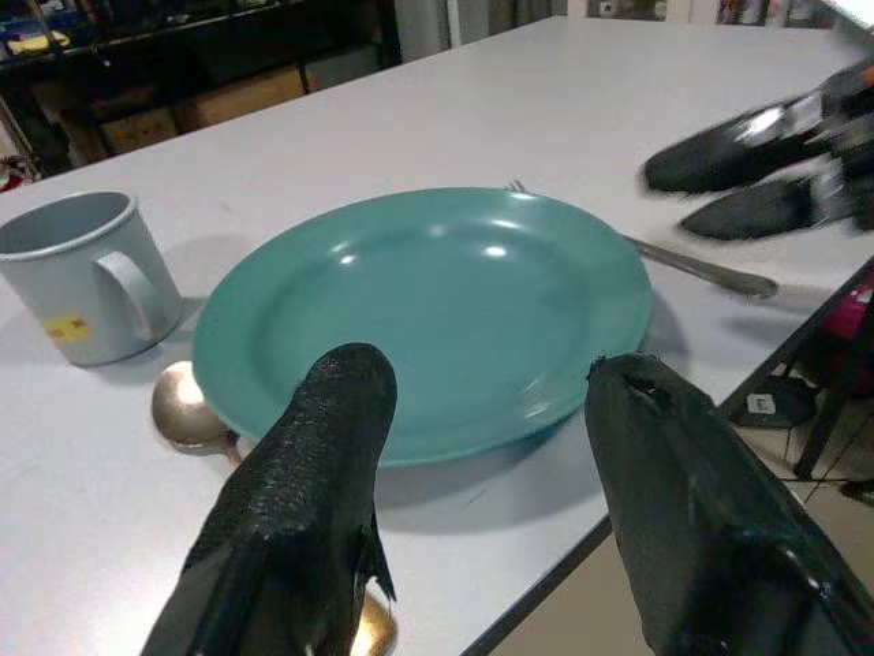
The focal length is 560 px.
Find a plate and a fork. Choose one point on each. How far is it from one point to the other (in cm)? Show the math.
Plate: at (489, 293), depth ≈ 31.3 cm
Fork: at (754, 286), depth ≈ 29.7 cm
Offset in the image plane ≈ 14.0 cm
Depth offset = 31.3 − 29.7 = 1.6 cm
Distance = √(offset in the image plane² + depth offset²) = √(14.0² + 1.6²) = 14.1 cm
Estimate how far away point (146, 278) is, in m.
0.31
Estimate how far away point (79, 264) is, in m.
0.28
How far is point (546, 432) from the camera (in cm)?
24.1
